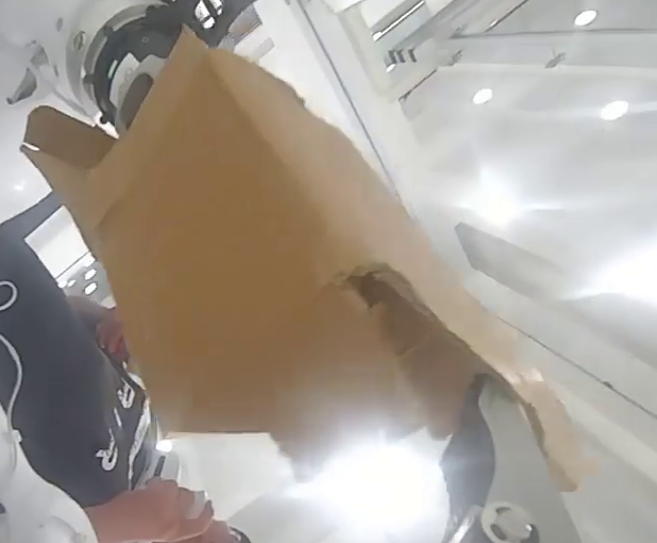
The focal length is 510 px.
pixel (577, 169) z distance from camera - 578.7 centimeters.
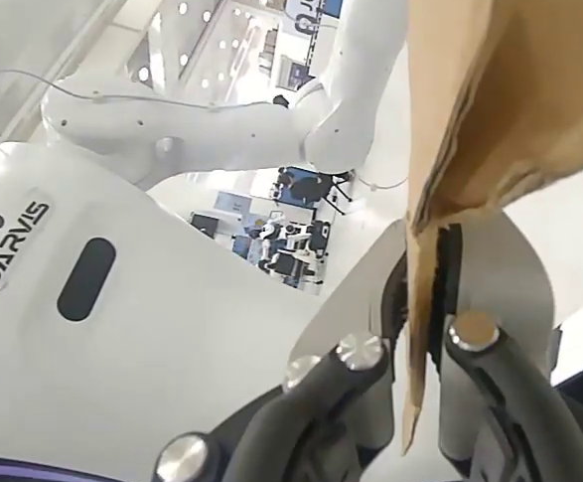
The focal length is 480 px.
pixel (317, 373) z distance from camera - 8.7 centimeters.
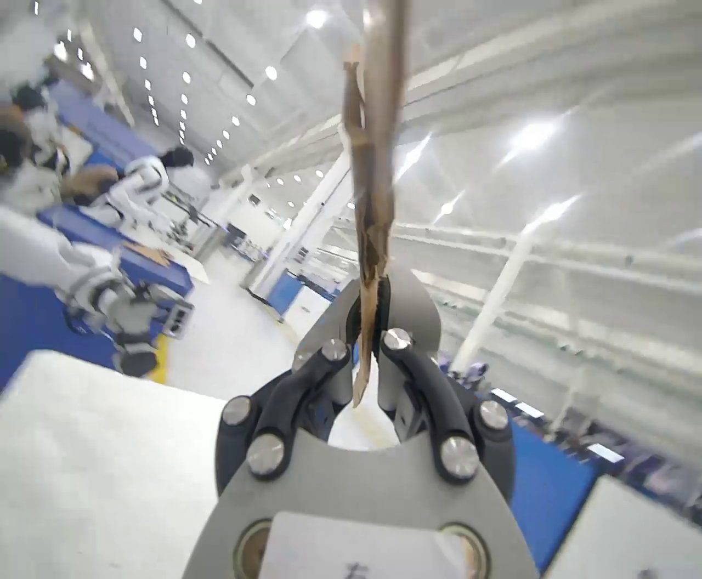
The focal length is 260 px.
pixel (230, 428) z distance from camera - 7.0 centimeters.
